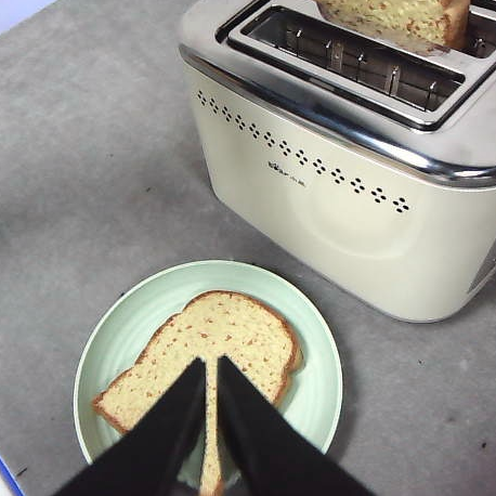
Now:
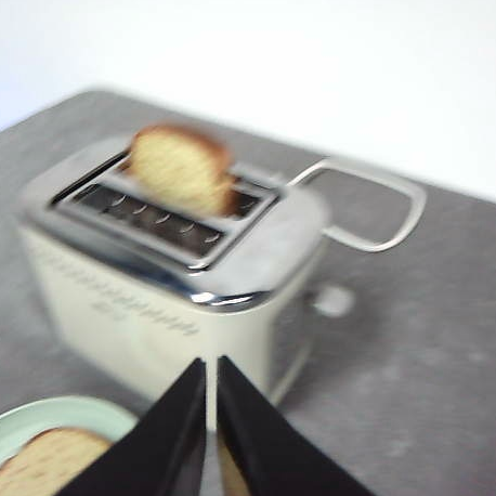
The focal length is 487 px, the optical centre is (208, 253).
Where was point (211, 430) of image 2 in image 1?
[388, 312]
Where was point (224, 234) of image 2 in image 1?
[459, 79]
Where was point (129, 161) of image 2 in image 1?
out of view
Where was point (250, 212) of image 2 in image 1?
[495, 49]
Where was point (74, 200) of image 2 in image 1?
[246, 30]
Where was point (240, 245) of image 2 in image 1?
[484, 96]
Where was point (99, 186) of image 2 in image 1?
[280, 9]
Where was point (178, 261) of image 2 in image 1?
[392, 115]
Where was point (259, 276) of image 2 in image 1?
out of view
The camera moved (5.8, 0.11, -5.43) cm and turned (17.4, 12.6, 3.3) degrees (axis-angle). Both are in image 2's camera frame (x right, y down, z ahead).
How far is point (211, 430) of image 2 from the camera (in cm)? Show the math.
In image 1: (388, 312)
Lens distortion: small
With the camera's turn undone = (388, 312) rotated by (-17.4, -12.6, -3.3) degrees = (290, 457)
Parallax in x = 290 - 211 = 79 px
Pixels from centre = 290 - 208 = 82 px
Depth = (focal length * move right - pixels from centre * move ahead) / parallax = (487 * 5.8 - 82 * (-5.43)) / 79 = (2824.6 - (-445.26)) / 79 = 3269.86 / 79 = 41.4 cm
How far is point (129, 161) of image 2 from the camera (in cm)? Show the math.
In image 1: out of view, so can't triangulate
Estimated depth ≈ 45.5 cm
